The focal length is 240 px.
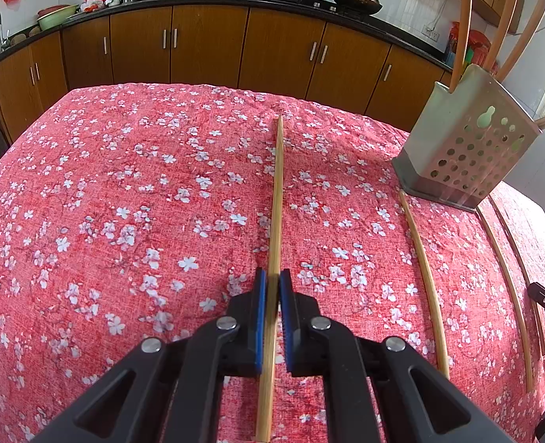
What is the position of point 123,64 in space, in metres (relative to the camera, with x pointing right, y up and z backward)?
(-0.821, 0.862, -0.936)

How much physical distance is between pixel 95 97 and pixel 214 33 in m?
1.006

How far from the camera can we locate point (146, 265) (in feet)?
0.395

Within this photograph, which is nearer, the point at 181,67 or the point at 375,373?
the point at 375,373

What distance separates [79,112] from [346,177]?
0.314m

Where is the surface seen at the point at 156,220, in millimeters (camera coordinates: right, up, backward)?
(-73, 1, -140)

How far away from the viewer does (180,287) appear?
118 mm

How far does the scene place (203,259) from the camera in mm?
131

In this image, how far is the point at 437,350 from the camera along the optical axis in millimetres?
115

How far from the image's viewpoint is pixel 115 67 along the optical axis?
0.938 meters

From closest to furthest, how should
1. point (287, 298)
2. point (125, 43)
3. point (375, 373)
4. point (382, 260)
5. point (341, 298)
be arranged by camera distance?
point (375, 373) < point (287, 298) < point (341, 298) < point (382, 260) < point (125, 43)

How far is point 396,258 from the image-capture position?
0.517 ft

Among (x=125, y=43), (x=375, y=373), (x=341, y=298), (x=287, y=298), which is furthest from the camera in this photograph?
(x=125, y=43)

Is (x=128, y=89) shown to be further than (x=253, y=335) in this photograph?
Yes

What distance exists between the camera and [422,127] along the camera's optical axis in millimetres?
187

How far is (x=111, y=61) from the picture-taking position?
0.903 m

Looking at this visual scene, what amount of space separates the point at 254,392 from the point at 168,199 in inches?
5.02

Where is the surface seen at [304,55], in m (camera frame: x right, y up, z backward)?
(0.165, 0.838, -1.010)

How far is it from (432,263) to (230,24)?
124.3cm

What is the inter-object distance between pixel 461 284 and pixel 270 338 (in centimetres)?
16.6

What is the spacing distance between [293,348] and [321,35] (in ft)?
4.259

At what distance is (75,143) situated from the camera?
170mm

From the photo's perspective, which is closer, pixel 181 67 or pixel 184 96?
pixel 184 96
